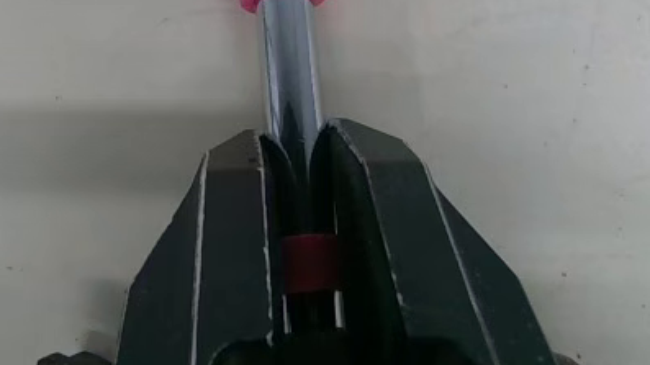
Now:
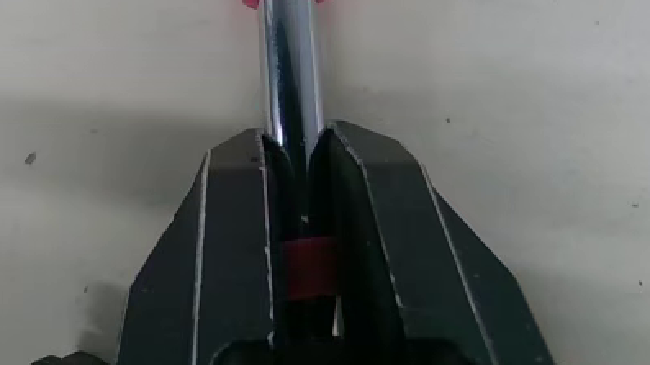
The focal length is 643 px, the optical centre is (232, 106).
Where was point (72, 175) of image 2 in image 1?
out of view
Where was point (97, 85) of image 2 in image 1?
[9, 217]
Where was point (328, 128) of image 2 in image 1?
on the gripper
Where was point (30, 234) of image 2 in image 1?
out of view
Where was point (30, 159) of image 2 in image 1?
out of view
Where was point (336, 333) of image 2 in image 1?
on the gripper
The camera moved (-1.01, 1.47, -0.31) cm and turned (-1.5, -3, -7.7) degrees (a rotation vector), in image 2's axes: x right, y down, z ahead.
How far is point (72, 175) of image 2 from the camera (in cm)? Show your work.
Match in image 1: out of view, so can't triangulate
Depth: about 10.8 cm
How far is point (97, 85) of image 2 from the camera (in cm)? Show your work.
Match in image 1: (9, 217)
Lens distortion: small
Without the rotation = (9, 217) rotated by (1.5, 3, 7.7) degrees = (35, 170)
Shift in y = 170 - 85 = 85 px
Pixels from centre = 170 - 106 = 64 px
Depth = (focal length * move down - pixels from centre * move ahead) / shift = (643 * 1.47 - 64 * (-0.31)) / 85 = (945.21 - (-19.84)) / 85 = 965.05 / 85 = 11.4 cm
